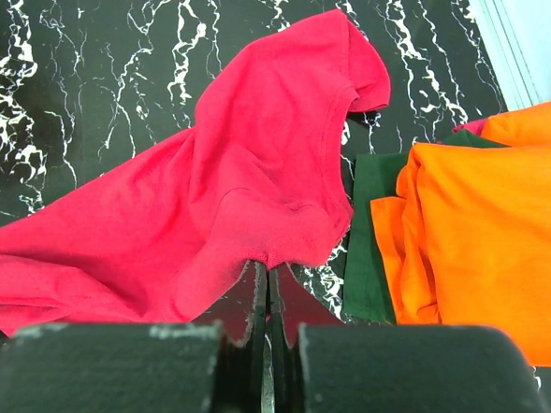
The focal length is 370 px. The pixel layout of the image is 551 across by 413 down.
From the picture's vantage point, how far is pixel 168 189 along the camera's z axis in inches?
15.26

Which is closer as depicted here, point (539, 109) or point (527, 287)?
point (527, 287)

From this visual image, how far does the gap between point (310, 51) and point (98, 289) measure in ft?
1.093

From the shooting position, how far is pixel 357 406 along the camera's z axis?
29 millimetres

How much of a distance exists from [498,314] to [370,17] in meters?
0.384

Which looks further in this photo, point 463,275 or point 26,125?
point 26,125

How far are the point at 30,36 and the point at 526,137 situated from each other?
23.20 inches

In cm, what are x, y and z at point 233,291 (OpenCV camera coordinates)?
(-1.2, 2.3, 10.1)

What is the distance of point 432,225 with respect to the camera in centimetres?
31.2

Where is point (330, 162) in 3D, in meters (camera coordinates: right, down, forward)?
(0.057, -0.046, 0.381)

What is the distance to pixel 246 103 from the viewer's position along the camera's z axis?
15.70 inches

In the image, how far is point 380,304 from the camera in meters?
0.376

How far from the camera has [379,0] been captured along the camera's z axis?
483 millimetres

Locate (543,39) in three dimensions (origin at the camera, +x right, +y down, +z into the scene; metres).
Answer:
(0.349, -0.218, 0.481)

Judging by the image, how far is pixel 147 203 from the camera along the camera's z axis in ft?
1.272

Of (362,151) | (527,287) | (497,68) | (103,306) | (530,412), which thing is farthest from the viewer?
(497,68)

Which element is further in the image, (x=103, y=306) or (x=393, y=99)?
(x=393, y=99)

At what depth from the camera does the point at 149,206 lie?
0.387m

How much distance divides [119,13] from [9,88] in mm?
164

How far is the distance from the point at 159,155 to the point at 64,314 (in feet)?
0.618

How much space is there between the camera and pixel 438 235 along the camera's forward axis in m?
0.310

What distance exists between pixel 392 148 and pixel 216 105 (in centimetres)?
20.7

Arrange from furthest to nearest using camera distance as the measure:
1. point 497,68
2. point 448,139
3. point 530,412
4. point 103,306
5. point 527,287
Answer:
point 497,68, point 448,139, point 103,306, point 527,287, point 530,412
